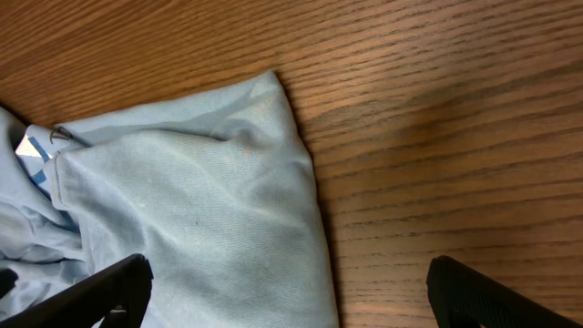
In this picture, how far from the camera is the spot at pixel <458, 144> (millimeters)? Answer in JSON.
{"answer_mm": 145}
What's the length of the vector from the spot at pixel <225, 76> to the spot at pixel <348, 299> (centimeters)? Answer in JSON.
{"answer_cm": 15.7}
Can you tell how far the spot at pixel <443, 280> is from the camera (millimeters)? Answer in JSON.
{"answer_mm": 86}
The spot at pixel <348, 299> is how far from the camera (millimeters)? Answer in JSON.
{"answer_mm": 183}
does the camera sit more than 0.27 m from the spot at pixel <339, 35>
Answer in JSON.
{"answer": false}
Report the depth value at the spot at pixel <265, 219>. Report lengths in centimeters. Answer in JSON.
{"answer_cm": 17.4}
